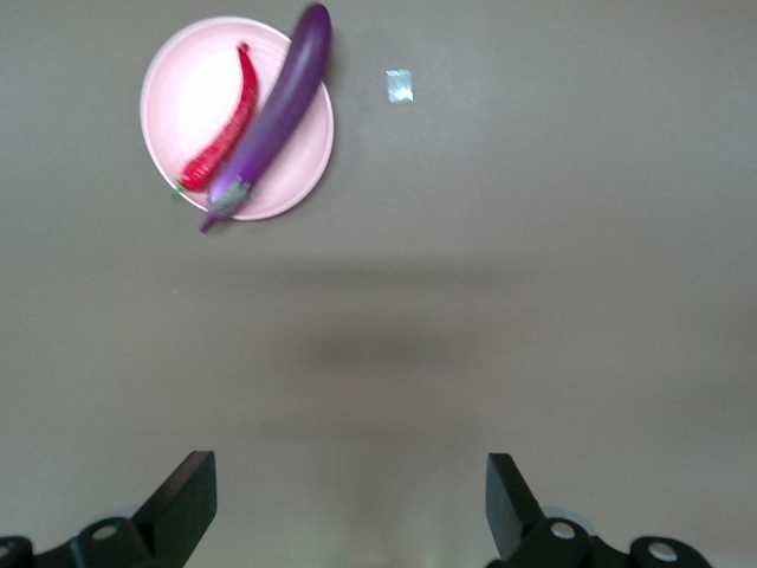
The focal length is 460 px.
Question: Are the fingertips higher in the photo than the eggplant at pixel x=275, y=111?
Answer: no

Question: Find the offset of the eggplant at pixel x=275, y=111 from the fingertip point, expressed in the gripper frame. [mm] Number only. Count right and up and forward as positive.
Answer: (-93, 207, 293)

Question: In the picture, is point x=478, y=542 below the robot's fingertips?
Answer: yes

